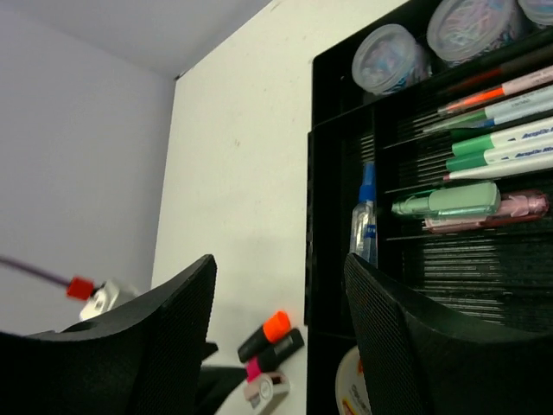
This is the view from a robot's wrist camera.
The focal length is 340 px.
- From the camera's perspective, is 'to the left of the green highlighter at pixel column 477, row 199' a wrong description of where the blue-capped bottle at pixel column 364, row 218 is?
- No.
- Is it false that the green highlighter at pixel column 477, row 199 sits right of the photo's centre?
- No.
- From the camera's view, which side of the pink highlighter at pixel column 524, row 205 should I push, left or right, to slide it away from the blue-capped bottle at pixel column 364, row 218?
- Left.
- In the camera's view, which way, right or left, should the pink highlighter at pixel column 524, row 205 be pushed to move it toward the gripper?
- Left.
